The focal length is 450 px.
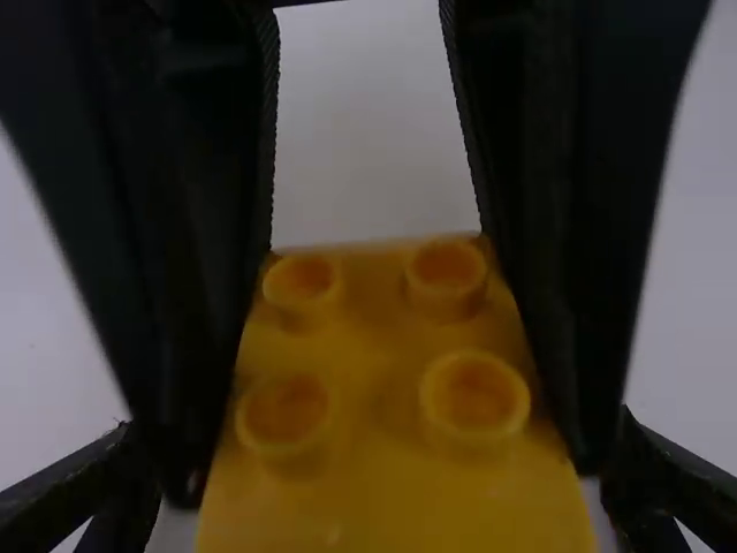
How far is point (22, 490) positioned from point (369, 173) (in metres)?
0.125

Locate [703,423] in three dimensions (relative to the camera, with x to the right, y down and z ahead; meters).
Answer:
(0.077, 0.034, 0.105)

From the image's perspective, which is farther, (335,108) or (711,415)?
(335,108)

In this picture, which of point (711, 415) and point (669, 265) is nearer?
point (711, 415)

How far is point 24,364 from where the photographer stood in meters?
0.121

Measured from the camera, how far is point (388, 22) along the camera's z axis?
0.217 metres

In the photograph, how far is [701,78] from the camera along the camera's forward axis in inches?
7.08

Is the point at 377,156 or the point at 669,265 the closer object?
the point at 669,265

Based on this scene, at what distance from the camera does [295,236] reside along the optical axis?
14.3cm

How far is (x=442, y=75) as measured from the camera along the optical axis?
0.190 meters

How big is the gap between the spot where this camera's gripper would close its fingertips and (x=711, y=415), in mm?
80

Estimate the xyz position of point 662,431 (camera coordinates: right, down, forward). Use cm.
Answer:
(6.7, 3.5, 10.4)

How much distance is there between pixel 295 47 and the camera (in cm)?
20.8

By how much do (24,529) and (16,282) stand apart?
10.6cm

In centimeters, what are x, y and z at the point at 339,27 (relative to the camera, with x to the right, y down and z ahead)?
(-1.9, -12.3, 21.7)

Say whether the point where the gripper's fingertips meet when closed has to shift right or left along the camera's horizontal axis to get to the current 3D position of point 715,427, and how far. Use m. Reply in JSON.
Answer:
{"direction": "right", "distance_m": 0.079}

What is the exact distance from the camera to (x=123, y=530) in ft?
0.267

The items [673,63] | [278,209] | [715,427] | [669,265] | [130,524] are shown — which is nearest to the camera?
[673,63]

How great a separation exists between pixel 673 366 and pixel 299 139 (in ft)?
0.462

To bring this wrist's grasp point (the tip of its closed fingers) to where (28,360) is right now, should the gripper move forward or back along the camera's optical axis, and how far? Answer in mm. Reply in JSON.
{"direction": "forward", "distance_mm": 27}

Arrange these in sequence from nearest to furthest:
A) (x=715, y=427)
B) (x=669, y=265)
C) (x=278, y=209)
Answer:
(x=715, y=427), (x=669, y=265), (x=278, y=209)

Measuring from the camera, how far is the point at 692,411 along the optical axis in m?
0.106

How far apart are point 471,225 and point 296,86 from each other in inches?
4.04

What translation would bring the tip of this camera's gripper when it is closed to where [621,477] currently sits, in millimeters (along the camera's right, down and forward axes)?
(47, 4, -7)

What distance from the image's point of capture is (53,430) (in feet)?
0.364

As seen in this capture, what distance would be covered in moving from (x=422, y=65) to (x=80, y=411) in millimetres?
179
